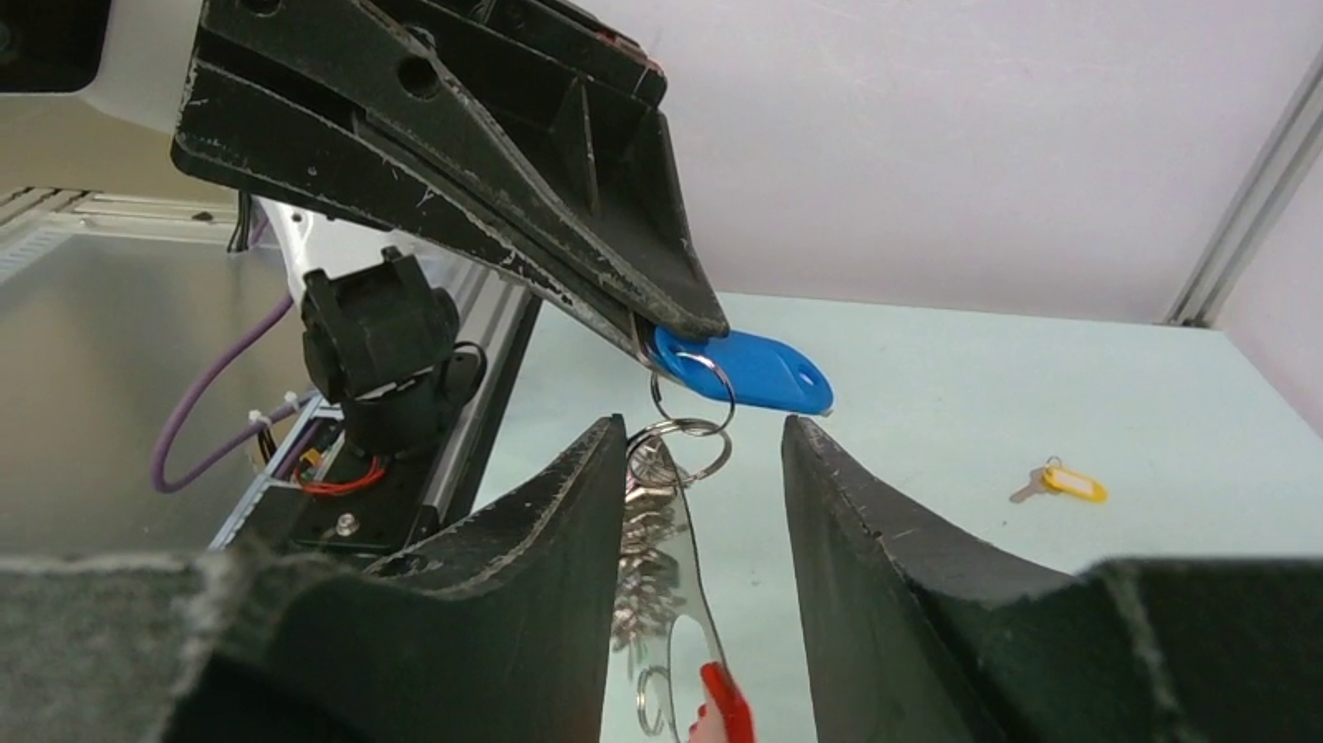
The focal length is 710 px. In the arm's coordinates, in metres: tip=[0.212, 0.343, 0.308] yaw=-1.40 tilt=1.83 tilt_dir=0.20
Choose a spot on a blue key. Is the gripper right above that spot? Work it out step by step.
Blue key: pixel (777, 379)
Spot straight below the gripper: (705, 430)
Gap right in the image ≈ 0.014 m
Gap up in the image ≈ 0.007 m
Image right, in the arm's axes = (cos(yaw), sin(yaw)) = (cos(-1.40), sin(-1.40)) = (0.170, -0.985)
Image up, in the arm's axes = (-sin(yaw), cos(yaw)) = (0.985, 0.170)
Move = gap right * image right + gap up * image up = 0.014 * (0.170, -0.985) + 0.007 * (0.985, 0.170) = (0.009, -0.013) m
New position = tip + move = (0.212, 0.343) + (0.009, -0.013) = (0.221, 0.330) m
Distance to move = sqrt(0.009^2 + (-0.013)^2) = 0.016 m
Lined up (within 0.02 m)? 0.016 < 0.02, so yes
